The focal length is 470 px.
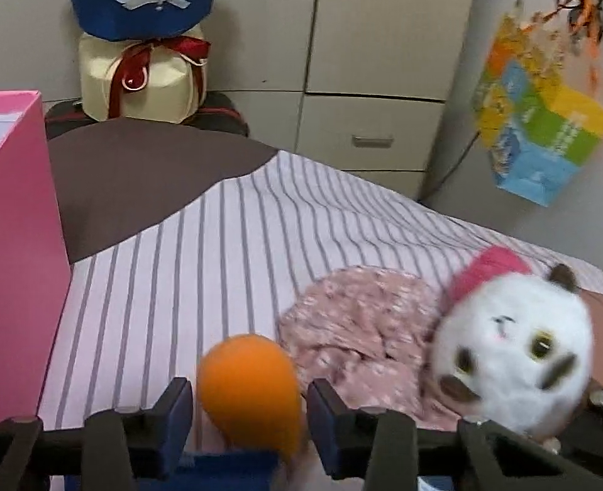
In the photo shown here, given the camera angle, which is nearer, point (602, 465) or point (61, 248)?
point (602, 465)

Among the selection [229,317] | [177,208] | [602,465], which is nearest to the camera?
[602,465]

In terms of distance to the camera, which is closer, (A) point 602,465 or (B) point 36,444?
(B) point 36,444

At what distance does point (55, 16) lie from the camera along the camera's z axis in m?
0.653

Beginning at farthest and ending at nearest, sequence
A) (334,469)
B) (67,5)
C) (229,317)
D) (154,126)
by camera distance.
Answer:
(67,5) > (154,126) > (229,317) > (334,469)

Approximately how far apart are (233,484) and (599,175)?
66.9cm

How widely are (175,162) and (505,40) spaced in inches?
24.27

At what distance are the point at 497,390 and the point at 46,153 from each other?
0.694 feet

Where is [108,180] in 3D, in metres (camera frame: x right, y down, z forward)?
(-0.135, -0.048, 0.310)

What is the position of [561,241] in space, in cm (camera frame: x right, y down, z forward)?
(42.3, -1.4, 67.9)

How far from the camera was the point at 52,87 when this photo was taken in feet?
2.403

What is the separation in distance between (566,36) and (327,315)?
64.6cm

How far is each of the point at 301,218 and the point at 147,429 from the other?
0.711 feet

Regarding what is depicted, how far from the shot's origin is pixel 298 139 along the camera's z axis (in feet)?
3.179

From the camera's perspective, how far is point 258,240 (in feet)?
0.903

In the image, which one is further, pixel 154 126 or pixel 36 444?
pixel 154 126

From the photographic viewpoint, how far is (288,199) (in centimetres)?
32.2

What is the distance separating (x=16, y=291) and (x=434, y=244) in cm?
26.4

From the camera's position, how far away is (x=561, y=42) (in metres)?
0.572

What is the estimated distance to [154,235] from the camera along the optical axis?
0.872ft

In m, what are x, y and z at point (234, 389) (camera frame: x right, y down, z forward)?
(-0.024, 0.053, 0.168)

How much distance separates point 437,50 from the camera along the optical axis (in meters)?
0.907

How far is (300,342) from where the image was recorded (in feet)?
0.670
